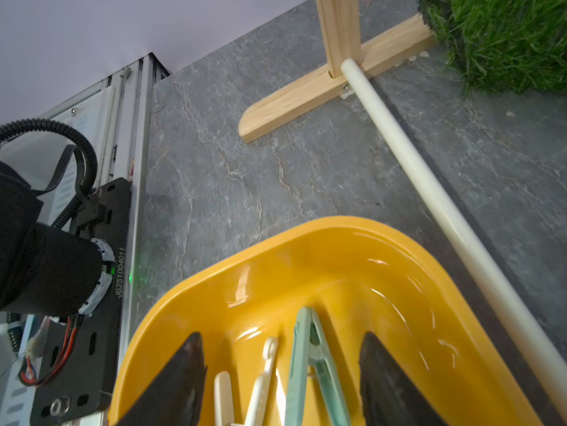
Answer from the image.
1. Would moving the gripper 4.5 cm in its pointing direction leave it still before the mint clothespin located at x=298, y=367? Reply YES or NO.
NO
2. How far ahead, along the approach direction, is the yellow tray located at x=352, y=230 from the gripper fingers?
roughly 48 mm
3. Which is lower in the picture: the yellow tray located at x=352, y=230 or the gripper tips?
the gripper tips
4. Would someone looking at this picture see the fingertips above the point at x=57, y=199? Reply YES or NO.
NO
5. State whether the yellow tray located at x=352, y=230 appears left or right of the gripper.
right
